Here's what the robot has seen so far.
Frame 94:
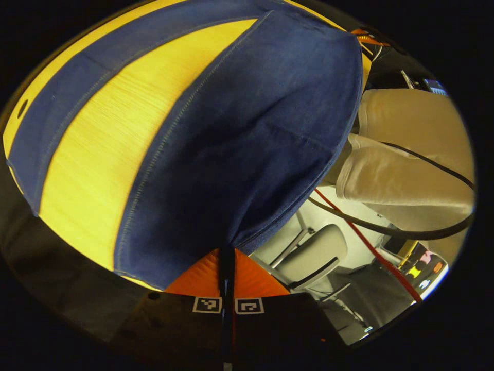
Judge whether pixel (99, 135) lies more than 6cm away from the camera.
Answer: Yes.
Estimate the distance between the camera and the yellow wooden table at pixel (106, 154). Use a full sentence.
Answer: The camera sees the yellow wooden table at pixel (106, 154) at a depth of 14.7cm.
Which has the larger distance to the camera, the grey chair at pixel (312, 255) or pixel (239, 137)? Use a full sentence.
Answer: Between the grey chair at pixel (312, 255) and pixel (239, 137), the one lying at greater depth is the grey chair at pixel (312, 255).
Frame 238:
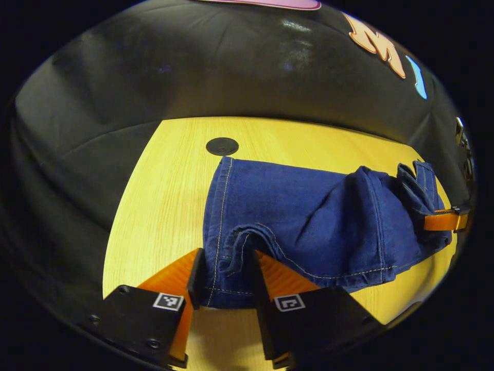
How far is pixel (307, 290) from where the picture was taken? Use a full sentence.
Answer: The z-distance from the camera to pixel (307, 290) is 6.7cm.
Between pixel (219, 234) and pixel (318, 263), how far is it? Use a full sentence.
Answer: Pixel (318, 263) and pixel (219, 234) sit about 10.3cm from each other.
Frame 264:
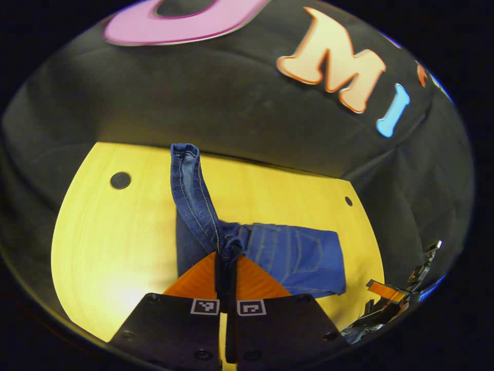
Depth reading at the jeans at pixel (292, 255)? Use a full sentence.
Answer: The jeans at pixel (292, 255) appear at a camera distance of 32.2cm.
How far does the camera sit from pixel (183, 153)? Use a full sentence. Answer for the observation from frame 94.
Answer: The distance from the camera to pixel (183, 153) comes out to 17.2cm.
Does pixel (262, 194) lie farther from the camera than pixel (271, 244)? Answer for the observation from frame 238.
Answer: Yes.
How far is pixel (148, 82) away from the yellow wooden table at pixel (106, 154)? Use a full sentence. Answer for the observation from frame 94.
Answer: Measured in 3D, the distance from pixel (148, 82) to the yellow wooden table at pixel (106, 154) is 11.6cm.
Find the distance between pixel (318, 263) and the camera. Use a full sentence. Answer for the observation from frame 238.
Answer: The camera is separated from pixel (318, 263) by 13.4cm.
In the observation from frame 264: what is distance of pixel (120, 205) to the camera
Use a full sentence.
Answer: The distance from the camera to pixel (120, 205) comes out to 27.1cm.
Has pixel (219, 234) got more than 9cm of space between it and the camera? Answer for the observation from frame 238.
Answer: Yes.
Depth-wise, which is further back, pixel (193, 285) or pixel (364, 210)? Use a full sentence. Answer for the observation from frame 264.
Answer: Of the pair pixel (193, 285) and pixel (364, 210), the one farther out is pixel (364, 210).
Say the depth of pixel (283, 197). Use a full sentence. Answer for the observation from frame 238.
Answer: Measured from the camera, pixel (283, 197) is 18.4cm away.
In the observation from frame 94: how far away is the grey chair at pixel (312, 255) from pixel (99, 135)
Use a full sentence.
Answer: As the crow flies, pixel (99, 135) to the grey chair at pixel (312, 255) is 90.5cm.
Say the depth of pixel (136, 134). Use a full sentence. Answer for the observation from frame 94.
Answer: The estimated depth of pixel (136, 134) from the camera is 15.3cm.
